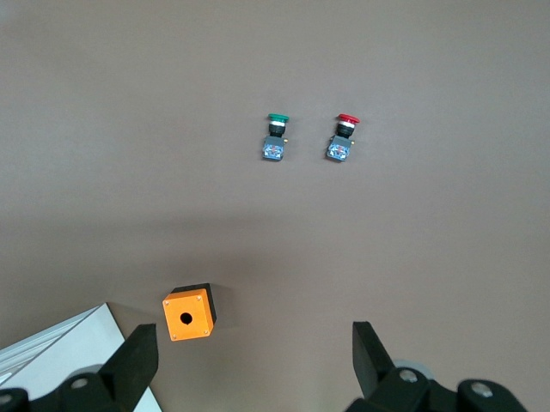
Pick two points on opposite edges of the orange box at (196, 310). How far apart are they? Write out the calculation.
Physical span ≈ 8.7 cm
Edges: (165, 316), (214, 308)
Apparent span = √((214 - 165)² + (316 - 308)²) = 50 px
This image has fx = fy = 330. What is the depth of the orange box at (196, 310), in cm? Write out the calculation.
Distance = focal length × physical span / apparent span = 330 × 8.7 / 50 = 57.4 cm
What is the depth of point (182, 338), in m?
0.591
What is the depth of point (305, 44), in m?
0.577
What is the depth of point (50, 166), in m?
0.619
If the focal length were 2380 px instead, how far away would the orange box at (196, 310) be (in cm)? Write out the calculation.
Distance = focal length × physical span / apparent span = 2380 × 8.7 / 50 = 414.1 cm
